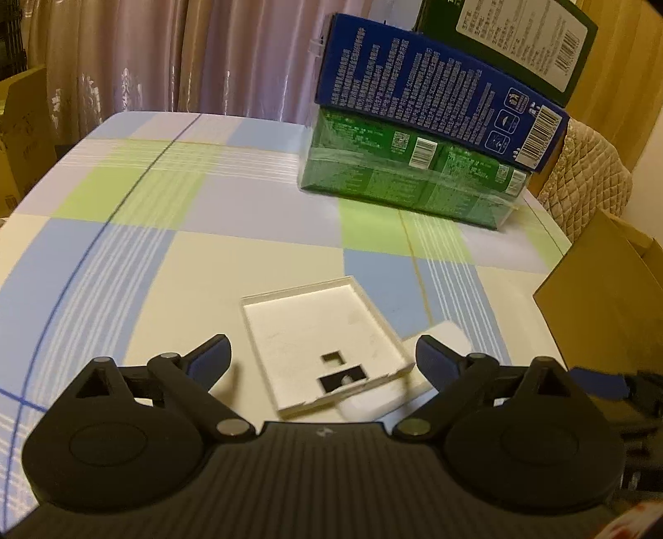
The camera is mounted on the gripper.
Width-wise, the tray comes in at 3.4 inches.
